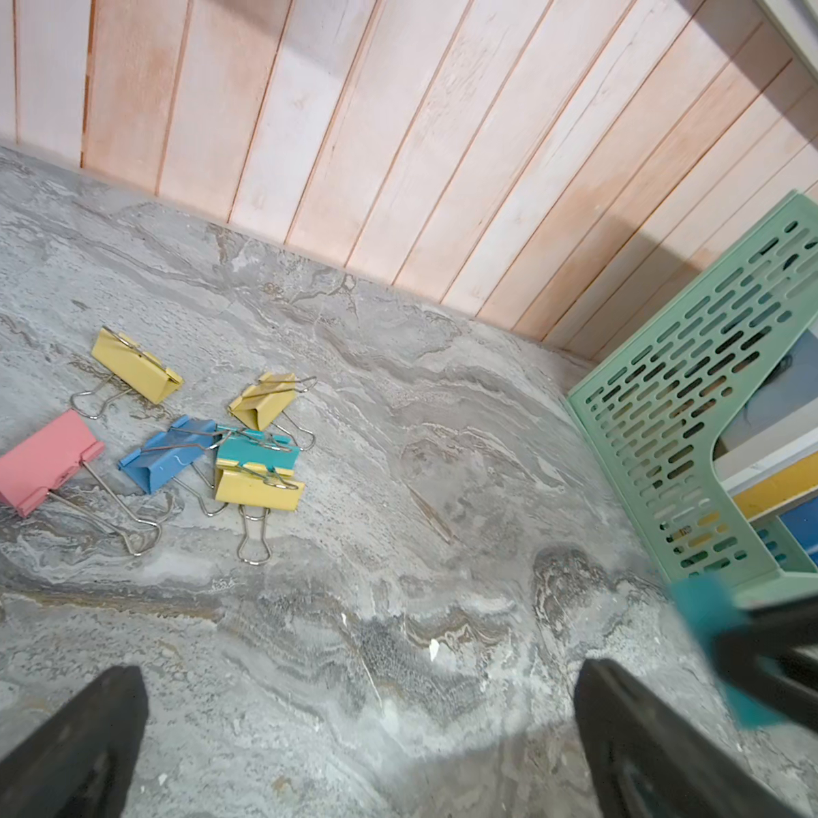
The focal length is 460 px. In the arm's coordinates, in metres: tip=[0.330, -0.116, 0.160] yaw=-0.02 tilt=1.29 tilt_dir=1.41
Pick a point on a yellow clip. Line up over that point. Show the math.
Yellow clip: pixel (119, 353)
Where the gripper would land: (200, 791)
Offset right in the picture ≈ -0.101 m
Offset up in the picture ≈ 0.191 m
Picture right, in the arm's axes = (cos(yaw), sin(yaw)) = (cos(-0.02), sin(-0.02)) = (1.000, -0.020)
Picture up, in the arm's axes = (-sin(yaw), cos(yaw)) = (0.020, 1.000)
Move = offset right × picture right + offset up × picture up = -0.101 × (1.000, -0.020) + 0.191 × (0.020, 1.000) = (-0.097, 0.193) m
New position = tip + move = (0.330, -0.116) + (-0.097, 0.193) = (0.233, 0.077) m
Length of the move = √((-0.097)² + 0.193²) = 0.216 m
Lined up before moving (within 0.02 m)? 0.216 ≥ 0.02, so no
